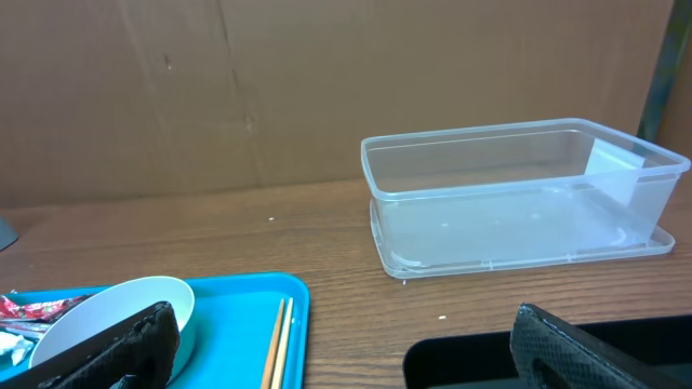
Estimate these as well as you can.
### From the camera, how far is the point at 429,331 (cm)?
31.7 cm

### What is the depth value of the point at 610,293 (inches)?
13.2 in

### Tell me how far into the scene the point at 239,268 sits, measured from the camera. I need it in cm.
43.1 cm

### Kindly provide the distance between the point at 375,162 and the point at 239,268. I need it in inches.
9.0 in

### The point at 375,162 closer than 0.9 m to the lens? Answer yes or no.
Yes

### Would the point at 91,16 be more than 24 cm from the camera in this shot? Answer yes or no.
Yes

